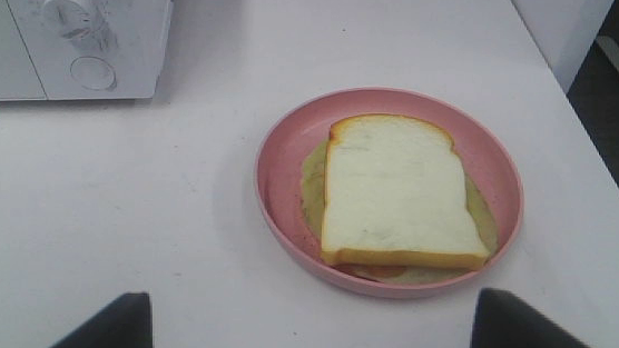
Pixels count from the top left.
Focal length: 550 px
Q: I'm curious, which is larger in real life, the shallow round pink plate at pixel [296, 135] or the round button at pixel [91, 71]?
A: the shallow round pink plate
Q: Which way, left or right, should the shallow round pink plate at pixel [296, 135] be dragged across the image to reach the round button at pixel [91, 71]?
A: left
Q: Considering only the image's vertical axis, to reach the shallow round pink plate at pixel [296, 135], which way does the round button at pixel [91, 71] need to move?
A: down
